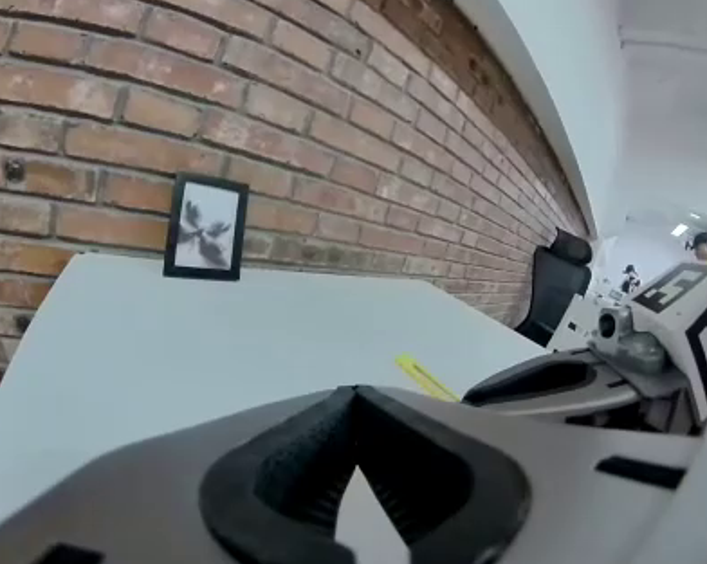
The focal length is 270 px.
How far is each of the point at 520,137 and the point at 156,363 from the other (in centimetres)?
118.1

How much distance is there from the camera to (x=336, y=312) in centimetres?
42.4

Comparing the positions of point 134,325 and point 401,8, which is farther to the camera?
point 401,8

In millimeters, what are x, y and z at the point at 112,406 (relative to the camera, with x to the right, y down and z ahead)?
(-172, 96, 152)

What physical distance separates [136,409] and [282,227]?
1.206 ft

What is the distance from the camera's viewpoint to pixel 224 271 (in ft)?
1.256

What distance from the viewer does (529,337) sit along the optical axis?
1345 mm

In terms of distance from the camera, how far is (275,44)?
316 millimetres

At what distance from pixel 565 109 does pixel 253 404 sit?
1.194m

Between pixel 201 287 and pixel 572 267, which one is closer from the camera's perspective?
pixel 201 287

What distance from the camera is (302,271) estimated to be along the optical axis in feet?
1.761

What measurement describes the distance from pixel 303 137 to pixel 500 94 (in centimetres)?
69.3

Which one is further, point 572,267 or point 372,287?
point 572,267

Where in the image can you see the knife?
(422, 375)

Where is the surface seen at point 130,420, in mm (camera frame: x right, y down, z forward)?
(-154, 103, 151)

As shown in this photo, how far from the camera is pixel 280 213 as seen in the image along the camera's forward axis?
457mm

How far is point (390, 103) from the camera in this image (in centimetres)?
48.1

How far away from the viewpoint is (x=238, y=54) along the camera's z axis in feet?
0.978
